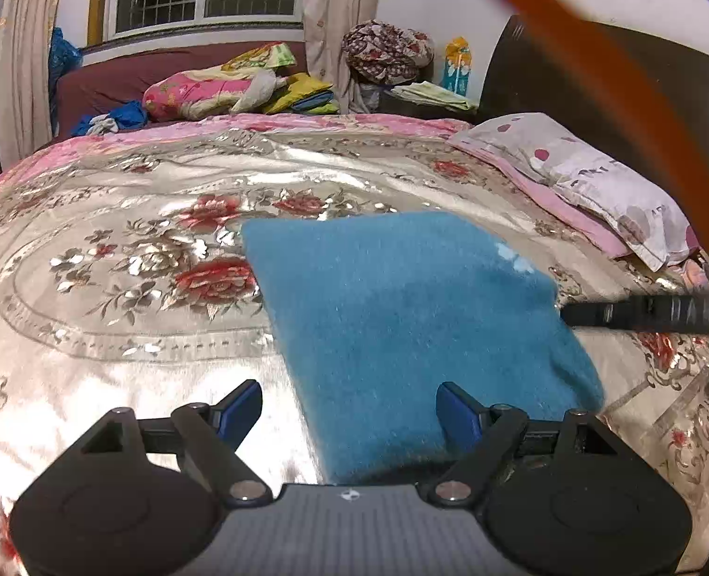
Need the closer of pixel (93, 448) and the shiny flowered bedspread at pixel (127, 280) to the camera.
pixel (93, 448)

Need the closer of pixel (176, 485) and pixel (296, 59) to the camera.
pixel (176, 485)

Need the closer of pixel (484, 444) and pixel (351, 8) to the camera.
pixel (484, 444)

